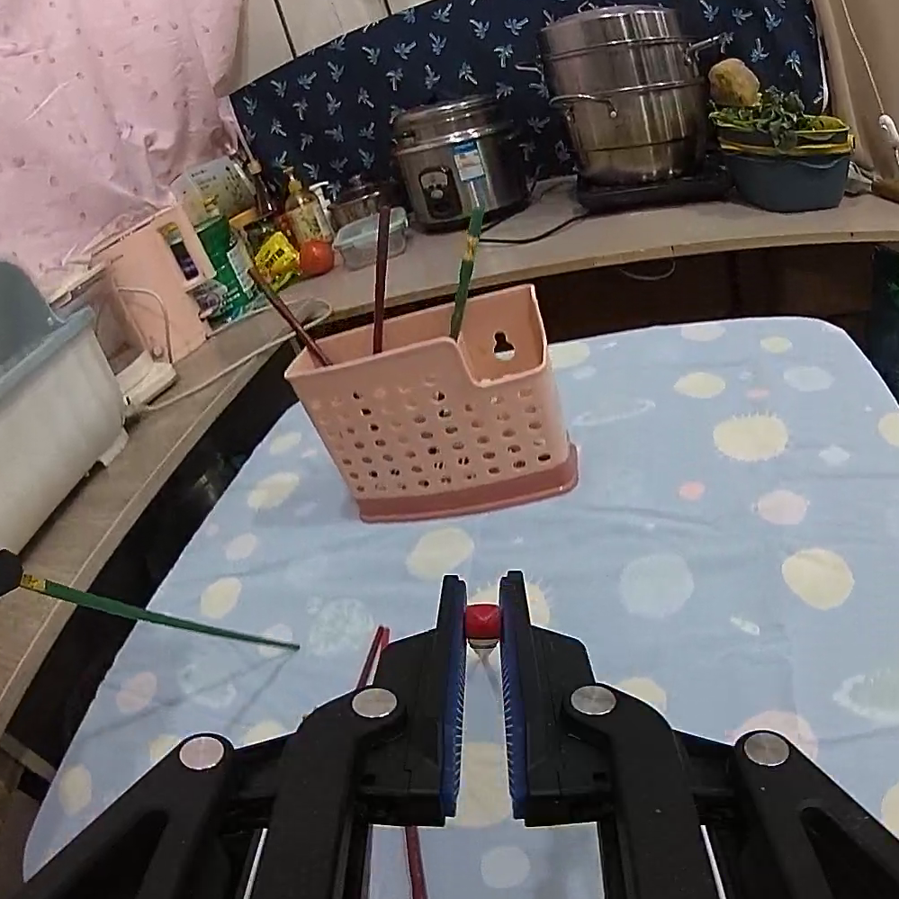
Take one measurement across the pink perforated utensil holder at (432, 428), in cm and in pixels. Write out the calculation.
Physical size ≈ 15.8 cm
Opposite edges: (405, 315), (456, 514)
Size in pixels = √((456 − 405)² + (514 − 315)²) = 205 px
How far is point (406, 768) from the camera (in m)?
0.064
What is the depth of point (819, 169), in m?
0.653
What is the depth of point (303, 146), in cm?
123.3
